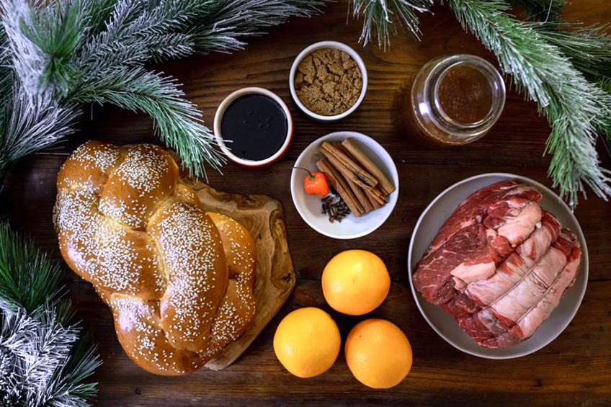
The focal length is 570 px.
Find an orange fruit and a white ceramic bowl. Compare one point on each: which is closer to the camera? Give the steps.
Orange fruit: at (307, 342), depth ≈ 61.2 cm
White ceramic bowl: at (444, 318), depth ≈ 67.6 cm
Compare the depths: 61.2 < 67.6
Closer to the camera: orange fruit
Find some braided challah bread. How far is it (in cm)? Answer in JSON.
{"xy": [155, 256], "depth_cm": 59.9}
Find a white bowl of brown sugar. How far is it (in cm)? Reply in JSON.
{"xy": [328, 81], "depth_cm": 64.3}
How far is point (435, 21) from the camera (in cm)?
67.4
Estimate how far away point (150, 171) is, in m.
0.606
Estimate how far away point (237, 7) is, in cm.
60.5
